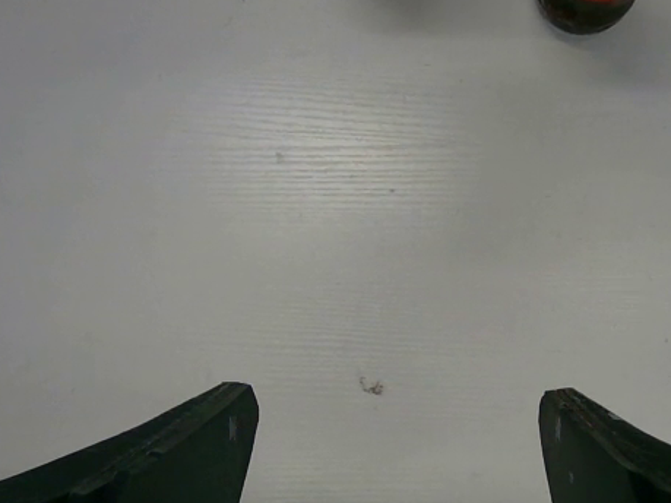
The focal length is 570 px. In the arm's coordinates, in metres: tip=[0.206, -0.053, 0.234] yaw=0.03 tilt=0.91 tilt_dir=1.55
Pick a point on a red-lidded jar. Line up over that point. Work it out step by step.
Red-lidded jar: pixel (584, 2)
Spot straight below the gripper: (386, 366)
Offset right in the picture: about 0.116 m
Offset up in the picture: about 0.218 m
Picture right, in the arm's axes = (cos(yaw), sin(yaw)) = (cos(0.03), sin(0.03)) = (1.000, 0.030)
Picture up, in the arm's axes = (-sin(yaw), cos(yaw)) = (-0.030, 1.000)
Move = offset right * picture right + offset up * picture up = 0.116 * (1.000, 0.030) + 0.218 * (-0.030, 1.000) = (0.109, 0.221) m
Goal = tip + move = (0.206, -0.053) + (0.109, 0.221) = (0.315, 0.168) m
Distance to move = sqrt(0.109^2 + 0.221^2) = 0.246 m
Already lined up (within 0.02 m)? 0.246 >= 0.02, so no
